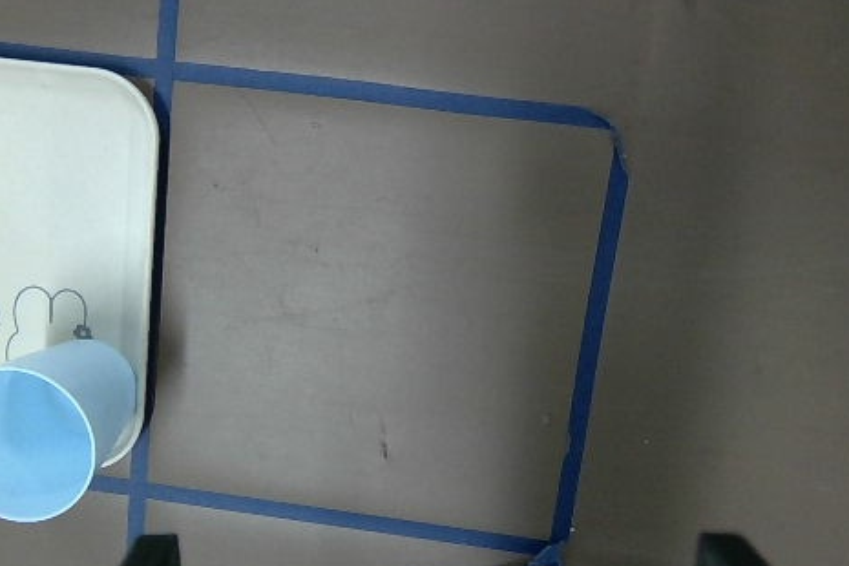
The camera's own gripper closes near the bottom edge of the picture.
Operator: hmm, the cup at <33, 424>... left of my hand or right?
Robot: left
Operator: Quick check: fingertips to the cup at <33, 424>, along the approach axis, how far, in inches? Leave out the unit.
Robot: 11.4
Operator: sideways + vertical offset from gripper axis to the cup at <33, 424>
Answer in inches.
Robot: left by 8.0 / down by 2.8
